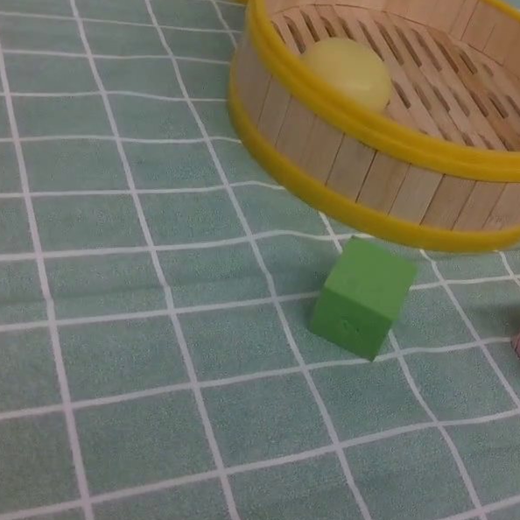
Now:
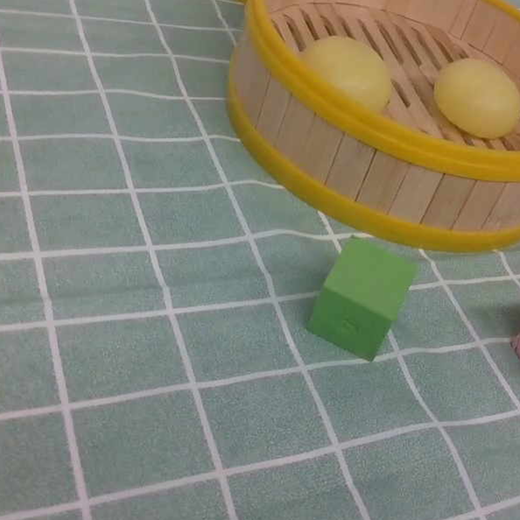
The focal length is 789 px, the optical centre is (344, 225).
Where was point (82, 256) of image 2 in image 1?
[84, 256]
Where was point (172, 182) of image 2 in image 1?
[174, 183]
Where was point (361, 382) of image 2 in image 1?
[362, 381]
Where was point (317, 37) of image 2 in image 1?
[317, 38]
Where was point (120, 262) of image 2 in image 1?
[121, 262]
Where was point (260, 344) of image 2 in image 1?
[261, 344]
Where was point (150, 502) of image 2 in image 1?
[151, 501]
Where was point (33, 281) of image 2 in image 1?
[35, 281]
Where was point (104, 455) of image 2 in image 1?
[106, 454]
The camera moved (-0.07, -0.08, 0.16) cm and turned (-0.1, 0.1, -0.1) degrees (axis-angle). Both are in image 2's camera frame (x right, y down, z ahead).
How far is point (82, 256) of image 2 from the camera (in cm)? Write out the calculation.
Same point in image 1: (84, 256)
Lens distortion: small
With the camera's turn undone = (84, 256) rotated by (0.1, -0.1, 0.1) degrees = (82, 254)
Disparity in y = 254 - 256 = -2 px, too small to triangulate
Estimated depth ≈ 34.1 cm
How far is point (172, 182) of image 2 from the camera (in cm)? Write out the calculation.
Same point in image 1: (174, 183)
Lens distortion: small
With the camera's turn undone = (174, 183) rotated by (0.1, -0.1, 0.1) degrees = (173, 181)
Disparity in x = 173 - 172 = 1 px, too small to triangulate
Estimated depth ≈ 39.5 cm
